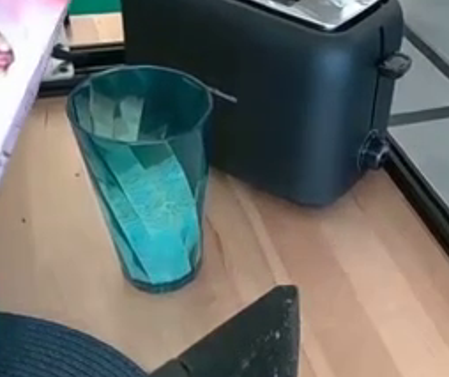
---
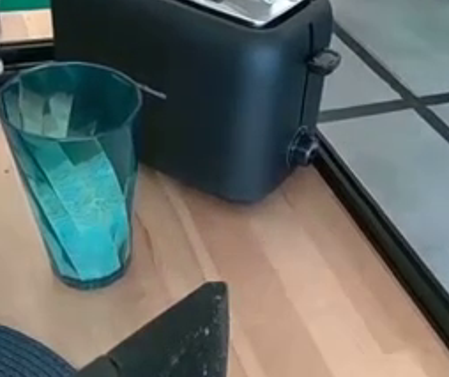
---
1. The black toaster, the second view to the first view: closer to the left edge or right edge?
Right edge
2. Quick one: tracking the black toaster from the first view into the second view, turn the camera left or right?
Left
